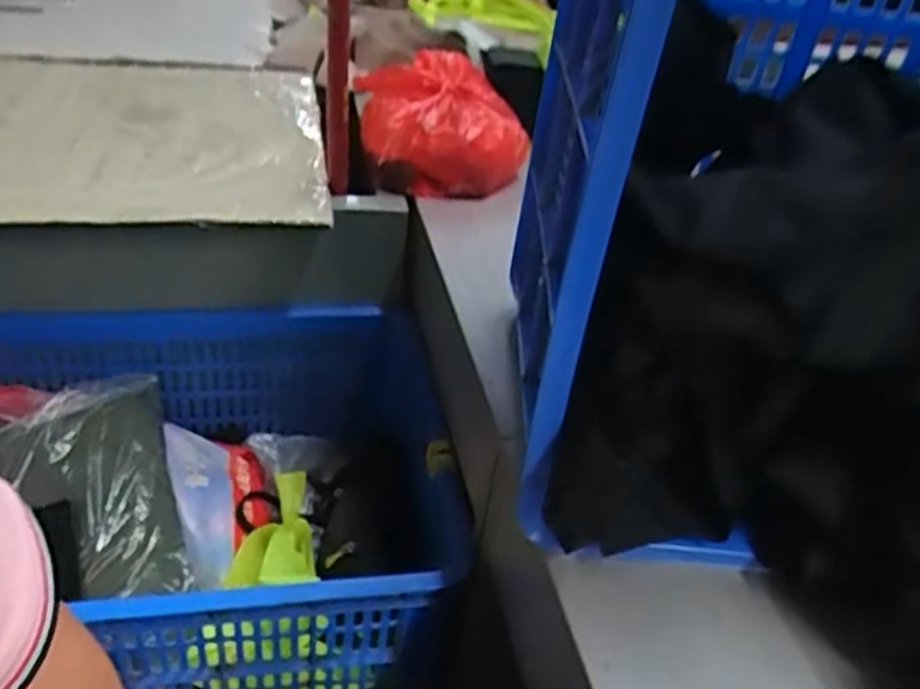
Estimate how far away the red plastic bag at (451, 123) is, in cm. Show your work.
Endpoints: (360, 131), (526, 131)
True size ≈ 20.5 cm
Apparent size = 526 − 360 = 166 px
Focal length ≈ 790 px
Depth = focal length × true size / apparent size = 790 × 20.5 / 166 = 97.6 cm
